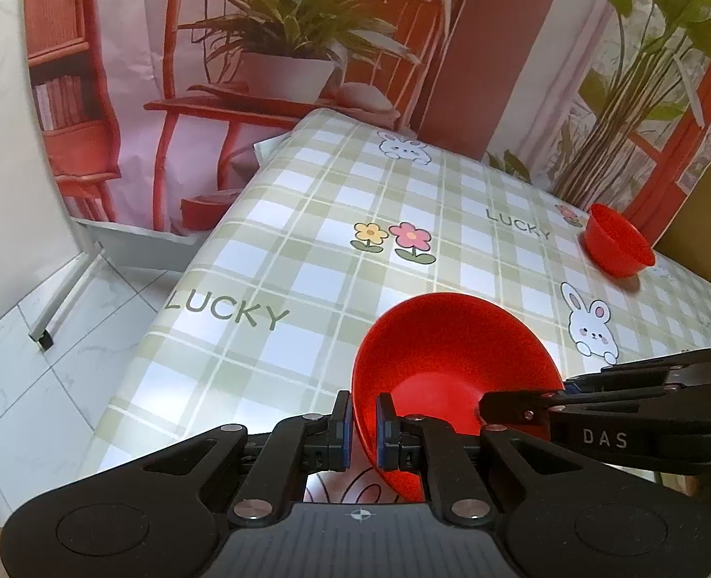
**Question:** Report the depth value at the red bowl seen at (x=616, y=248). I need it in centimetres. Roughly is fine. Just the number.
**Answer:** 34

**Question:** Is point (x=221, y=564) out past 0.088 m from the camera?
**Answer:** No.

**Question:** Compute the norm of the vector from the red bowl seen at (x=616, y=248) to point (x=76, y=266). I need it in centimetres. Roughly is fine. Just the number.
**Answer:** 108

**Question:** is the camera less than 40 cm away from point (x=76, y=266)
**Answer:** No.

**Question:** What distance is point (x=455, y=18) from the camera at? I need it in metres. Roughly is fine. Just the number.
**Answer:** 0.36

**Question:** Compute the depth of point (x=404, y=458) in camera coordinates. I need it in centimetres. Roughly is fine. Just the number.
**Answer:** 10

